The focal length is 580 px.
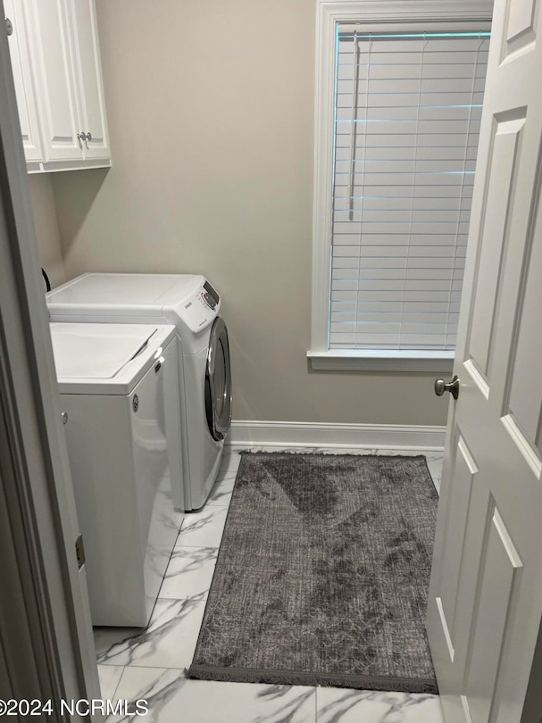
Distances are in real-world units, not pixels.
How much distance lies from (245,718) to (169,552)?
77cm

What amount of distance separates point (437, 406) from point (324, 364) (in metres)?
0.66

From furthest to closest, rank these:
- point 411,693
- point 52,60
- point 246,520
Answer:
point 246,520 → point 52,60 → point 411,693

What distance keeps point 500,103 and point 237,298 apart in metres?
1.87

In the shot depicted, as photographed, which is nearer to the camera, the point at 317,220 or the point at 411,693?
the point at 411,693

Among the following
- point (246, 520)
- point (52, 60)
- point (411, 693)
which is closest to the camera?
point (411, 693)

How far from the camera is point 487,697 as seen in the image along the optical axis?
1.25 m

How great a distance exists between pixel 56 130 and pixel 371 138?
55.4 inches

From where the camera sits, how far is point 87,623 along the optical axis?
0.97m

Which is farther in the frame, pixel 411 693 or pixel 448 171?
pixel 448 171

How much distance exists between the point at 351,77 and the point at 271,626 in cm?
234

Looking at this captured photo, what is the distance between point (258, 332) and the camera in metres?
3.06

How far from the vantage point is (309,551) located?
7.87 feet

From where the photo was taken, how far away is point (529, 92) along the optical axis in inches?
42.8

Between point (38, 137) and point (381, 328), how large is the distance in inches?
72.2

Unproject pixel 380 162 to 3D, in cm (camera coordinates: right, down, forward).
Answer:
(52, -95, 278)

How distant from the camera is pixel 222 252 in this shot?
9.57 ft

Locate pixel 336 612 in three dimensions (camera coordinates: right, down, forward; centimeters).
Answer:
(23, 89, 207)

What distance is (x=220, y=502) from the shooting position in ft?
9.01

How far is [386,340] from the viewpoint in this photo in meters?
3.08

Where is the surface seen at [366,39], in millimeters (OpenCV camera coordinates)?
(428, -1440, 2608)

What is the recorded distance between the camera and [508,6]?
1261mm

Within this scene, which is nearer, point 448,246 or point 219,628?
point 219,628
